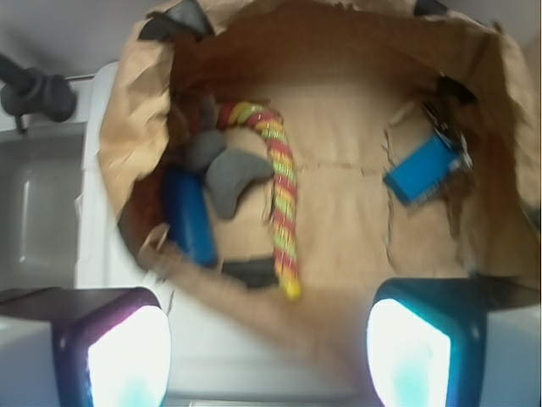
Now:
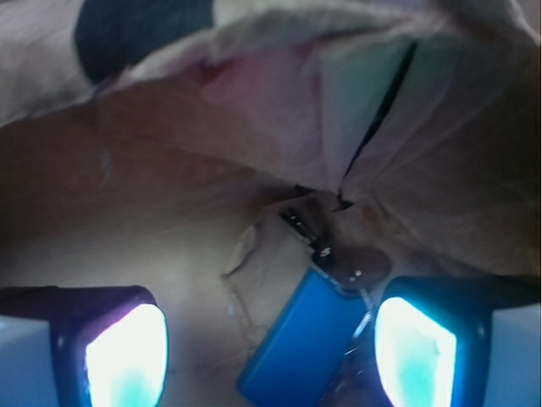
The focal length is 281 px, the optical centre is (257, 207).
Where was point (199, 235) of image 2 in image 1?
[376, 104]
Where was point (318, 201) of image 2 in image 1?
[447, 101]
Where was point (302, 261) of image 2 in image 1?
[429, 132]
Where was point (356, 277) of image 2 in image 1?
[460, 142]
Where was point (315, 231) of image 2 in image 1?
[441, 117]
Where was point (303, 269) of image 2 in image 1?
[428, 136]
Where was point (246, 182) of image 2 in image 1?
[408, 81]
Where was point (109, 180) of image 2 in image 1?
[340, 62]
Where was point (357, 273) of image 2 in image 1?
[462, 138]
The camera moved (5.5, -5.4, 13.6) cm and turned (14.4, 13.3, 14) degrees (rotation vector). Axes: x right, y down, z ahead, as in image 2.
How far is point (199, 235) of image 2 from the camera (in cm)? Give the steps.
Same point in image 1: (376, 104)
Lens distortion: small
With the camera's turn undone = (376, 104) rotated by (-14.4, -13.3, -14) degrees = (284, 167)
Shift in x = 284 - 199 = 85 px
Pixels from centre = 284 - 257 = 27 px
Depth = (focal length * move right - pixels from centre * move ahead) / shift = (281 * 5.5 - 27 * 13.6) / 85 = (1545.5 - 367.2) / 85 = 1178.3 / 85 = 13.9 cm
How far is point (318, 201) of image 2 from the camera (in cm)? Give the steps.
Same point in image 1: (447, 101)
Lens distortion: too large to triangulate
Depth by eye ≈ 13.9 cm
